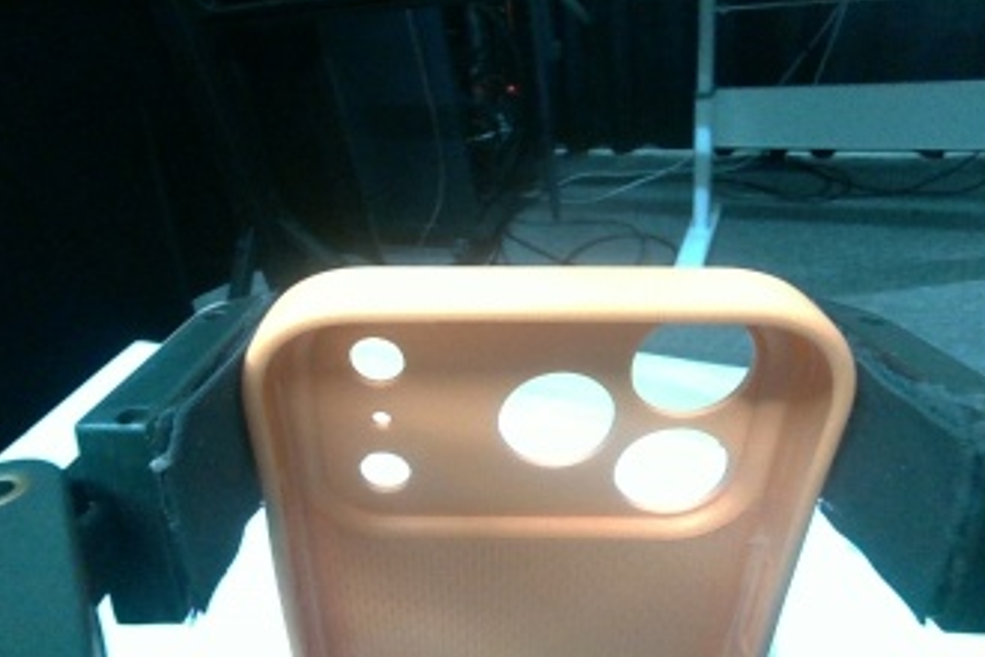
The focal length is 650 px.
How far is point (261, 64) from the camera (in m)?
1.394
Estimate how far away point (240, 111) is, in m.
1.453
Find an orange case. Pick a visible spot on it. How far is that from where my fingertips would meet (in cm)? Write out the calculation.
Where the fingertips would meet: pixel (515, 334), depth ≈ 11.2 cm
Orange case: pixel (499, 559), depth ≈ 9.5 cm
Forward = object depth − fingertip depth = 9.5 − 11.2 = -1.7 cm
Right of the fingertips ≈ -0.4 cm
Down from the fingertips ≈ 3.2 cm
Distance = √(forward² + right² + down²) = √((-1.7)² + (-0.4)² + 3.2²) = 3.6 cm
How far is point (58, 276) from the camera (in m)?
1.221
